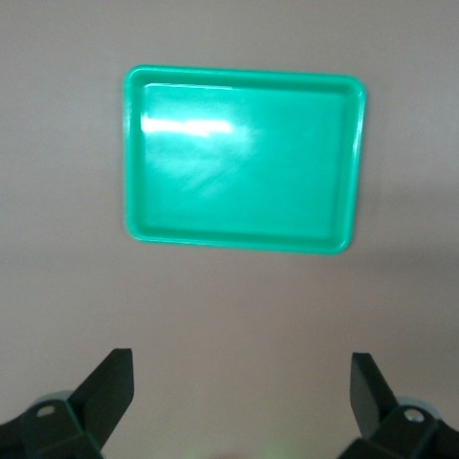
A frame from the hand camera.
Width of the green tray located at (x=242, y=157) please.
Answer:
334 mm
